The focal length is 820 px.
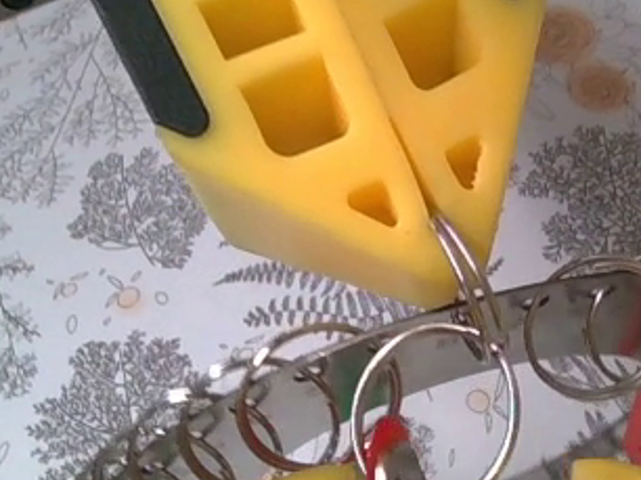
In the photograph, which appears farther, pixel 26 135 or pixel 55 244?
pixel 26 135

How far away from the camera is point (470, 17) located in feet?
0.327

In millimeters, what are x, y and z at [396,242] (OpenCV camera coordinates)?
(9, 0, 98)

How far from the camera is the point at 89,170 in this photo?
382 millimetres

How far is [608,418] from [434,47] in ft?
0.657

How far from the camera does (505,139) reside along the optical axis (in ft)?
0.328

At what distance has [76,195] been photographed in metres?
0.374

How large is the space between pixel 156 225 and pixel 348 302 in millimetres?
93

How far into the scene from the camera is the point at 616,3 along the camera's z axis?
38.0 cm

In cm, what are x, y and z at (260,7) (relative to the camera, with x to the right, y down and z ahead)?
(-0.7, -2.8, 10.1)

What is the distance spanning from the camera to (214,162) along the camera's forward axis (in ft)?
0.319

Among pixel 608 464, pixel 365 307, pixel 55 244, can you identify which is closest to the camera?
pixel 608 464

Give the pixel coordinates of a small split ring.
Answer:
(512, 409)

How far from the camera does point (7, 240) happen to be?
1.206 feet

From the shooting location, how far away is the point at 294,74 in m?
0.099

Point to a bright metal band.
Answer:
(528, 317)

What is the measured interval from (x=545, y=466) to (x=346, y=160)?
0.199 m

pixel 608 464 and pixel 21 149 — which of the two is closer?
pixel 608 464

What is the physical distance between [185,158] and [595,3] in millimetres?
339
